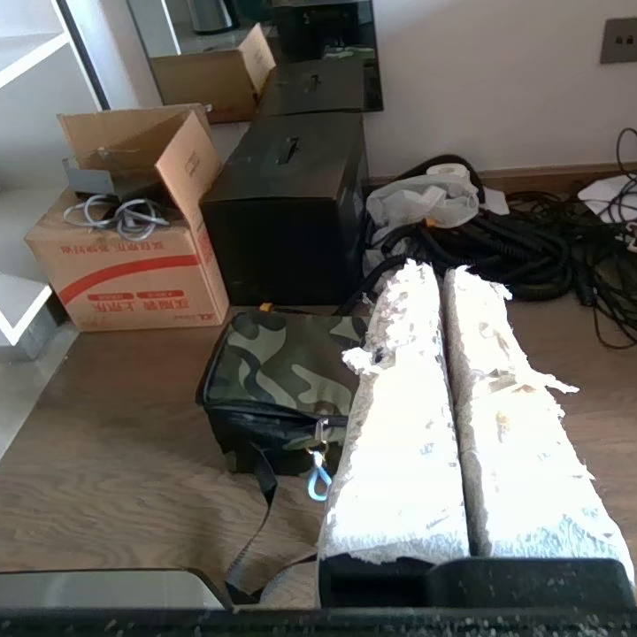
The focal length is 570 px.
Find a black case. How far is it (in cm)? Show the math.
Location: (314, 87)
Edges: (266, 88), (363, 85)
Size in pixels = sqrt((363 - 266)**2 + (88 - 85)**2) = 97 px
True size ~ 23.9 cm
Distance from the camera = focal length * true size / size in pixels = 570 * 23.9 / 97 = 140.4 cm
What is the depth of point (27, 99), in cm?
129.2
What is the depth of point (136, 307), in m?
1.137
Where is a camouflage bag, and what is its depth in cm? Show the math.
Location: (279, 383)
Edges: (273, 469), (285, 314)
Size in pixels = sqrt((285 - 273)**2 + (469 - 314)**2) = 155 px
True size ~ 23.5 cm
Distance from the camera = focal length * true size / size in pixels = 570 * 23.5 / 155 = 86.4 cm
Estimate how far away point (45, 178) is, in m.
1.429
